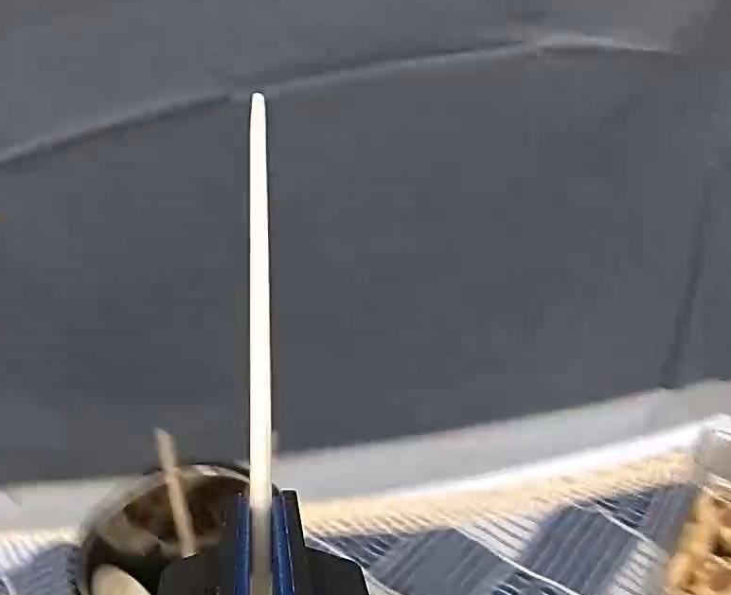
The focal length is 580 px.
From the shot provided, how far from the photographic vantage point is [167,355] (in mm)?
441

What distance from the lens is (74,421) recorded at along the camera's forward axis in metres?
0.460

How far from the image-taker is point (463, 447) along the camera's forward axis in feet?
1.641

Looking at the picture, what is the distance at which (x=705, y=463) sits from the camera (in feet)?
1.262

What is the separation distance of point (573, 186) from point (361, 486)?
29.6cm

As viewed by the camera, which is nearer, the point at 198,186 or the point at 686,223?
the point at 198,186

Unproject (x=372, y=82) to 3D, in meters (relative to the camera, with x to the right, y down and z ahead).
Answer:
(0.009, -0.141, 0.367)

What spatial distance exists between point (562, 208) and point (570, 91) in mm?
88

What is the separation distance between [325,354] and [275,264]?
0.280ft

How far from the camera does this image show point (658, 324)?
1.563 feet

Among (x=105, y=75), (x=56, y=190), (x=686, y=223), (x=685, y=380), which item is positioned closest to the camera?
(x=105, y=75)

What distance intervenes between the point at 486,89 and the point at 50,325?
374 mm

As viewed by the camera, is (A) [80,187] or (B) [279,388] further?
(B) [279,388]

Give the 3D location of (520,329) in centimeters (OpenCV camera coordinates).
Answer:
(12.7, 2.3, 46.4)

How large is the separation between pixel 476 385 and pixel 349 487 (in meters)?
0.138

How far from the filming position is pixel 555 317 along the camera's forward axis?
462 millimetres

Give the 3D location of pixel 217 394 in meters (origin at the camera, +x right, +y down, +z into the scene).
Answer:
(-0.121, 0.079, 0.462)

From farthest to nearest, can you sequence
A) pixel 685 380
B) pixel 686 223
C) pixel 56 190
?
pixel 685 380, pixel 686 223, pixel 56 190

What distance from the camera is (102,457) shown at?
48.2cm

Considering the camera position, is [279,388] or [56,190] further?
[279,388]

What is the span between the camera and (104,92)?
0.346 meters

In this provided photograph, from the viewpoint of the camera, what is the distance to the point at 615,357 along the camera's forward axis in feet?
1.602

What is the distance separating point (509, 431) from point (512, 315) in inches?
4.53
